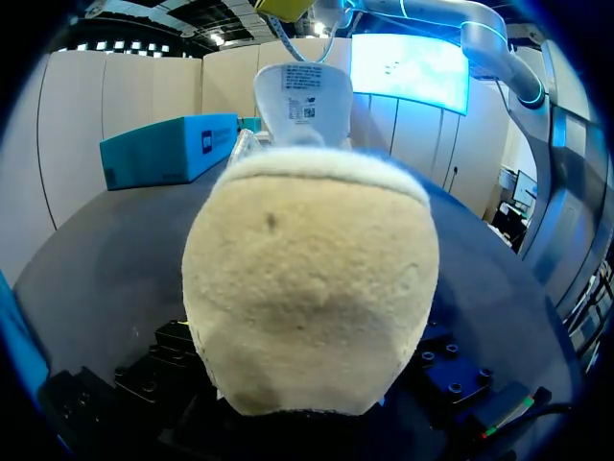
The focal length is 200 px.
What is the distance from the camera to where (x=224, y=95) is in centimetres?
196.4

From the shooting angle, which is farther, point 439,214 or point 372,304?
point 439,214

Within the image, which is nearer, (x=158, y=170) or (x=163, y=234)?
(x=163, y=234)

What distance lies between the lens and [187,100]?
189.2 cm

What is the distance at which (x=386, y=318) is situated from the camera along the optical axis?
0.042 metres

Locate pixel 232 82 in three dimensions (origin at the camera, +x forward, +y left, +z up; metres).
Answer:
(1.857, 0.892, 1.882)

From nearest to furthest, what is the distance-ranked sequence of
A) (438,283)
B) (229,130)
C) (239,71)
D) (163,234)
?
(438,283)
(163,234)
(229,130)
(239,71)

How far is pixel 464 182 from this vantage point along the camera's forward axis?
1.880 meters

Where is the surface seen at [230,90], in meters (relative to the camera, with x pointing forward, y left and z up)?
(1.923, 0.920, 1.786)

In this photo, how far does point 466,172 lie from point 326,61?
6.751 ft

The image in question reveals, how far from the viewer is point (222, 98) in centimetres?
198.8

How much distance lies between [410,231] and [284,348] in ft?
0.130

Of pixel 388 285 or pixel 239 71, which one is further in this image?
pixel 239 71

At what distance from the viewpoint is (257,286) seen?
40mm

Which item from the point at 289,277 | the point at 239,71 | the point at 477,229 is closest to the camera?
the point at 289,277

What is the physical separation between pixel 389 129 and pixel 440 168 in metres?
0.792

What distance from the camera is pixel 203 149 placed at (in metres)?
0.400

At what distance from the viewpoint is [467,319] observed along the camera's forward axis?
13.1cm

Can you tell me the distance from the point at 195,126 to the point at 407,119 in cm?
212.6

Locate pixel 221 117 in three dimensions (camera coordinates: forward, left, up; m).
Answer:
(0.464, 0.235, 0.328)

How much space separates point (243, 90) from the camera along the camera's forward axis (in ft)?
6.278

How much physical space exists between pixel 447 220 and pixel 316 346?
37.1 cm

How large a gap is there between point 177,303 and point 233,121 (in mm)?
625
